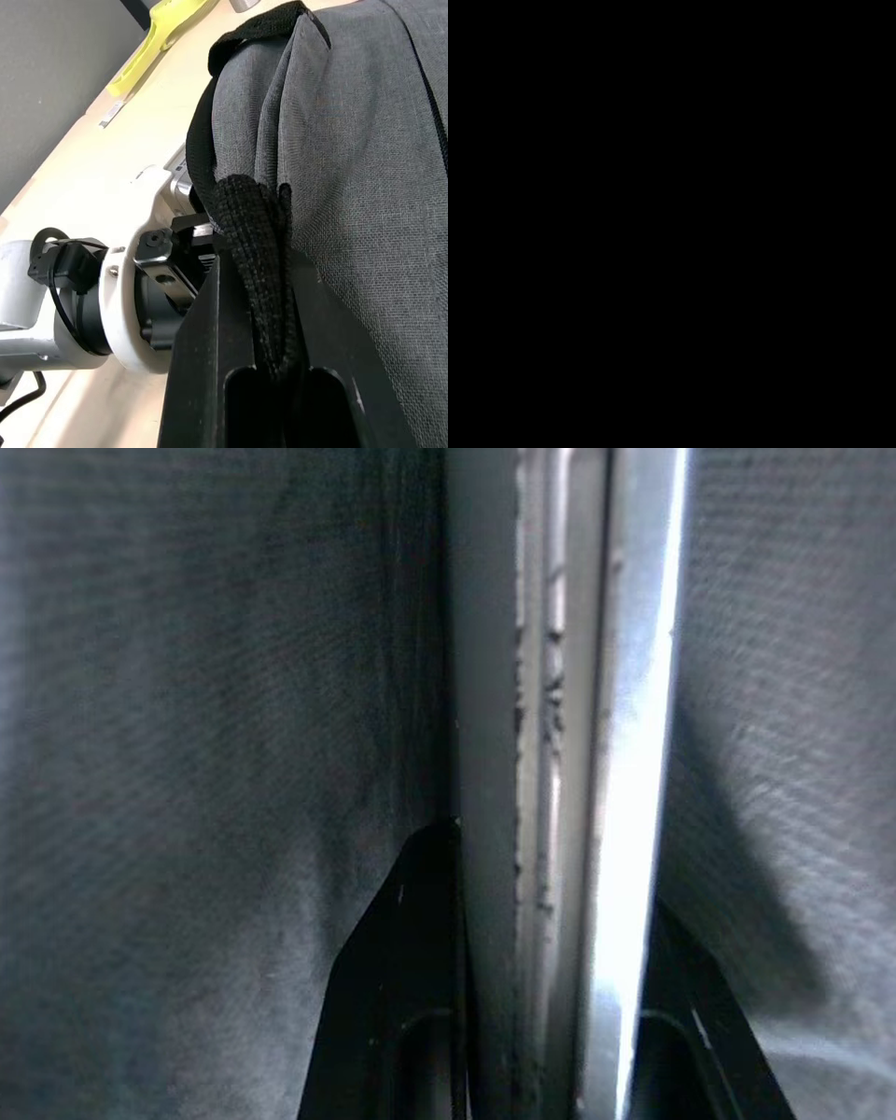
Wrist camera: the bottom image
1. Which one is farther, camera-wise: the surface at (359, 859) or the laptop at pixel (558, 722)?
The surface at (359, 859)
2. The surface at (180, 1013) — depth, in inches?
2.8 in
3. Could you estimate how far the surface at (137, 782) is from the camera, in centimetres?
6.1 cm
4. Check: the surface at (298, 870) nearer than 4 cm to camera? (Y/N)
N
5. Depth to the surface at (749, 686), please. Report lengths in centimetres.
6.7 cm
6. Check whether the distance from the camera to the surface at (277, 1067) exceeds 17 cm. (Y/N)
N
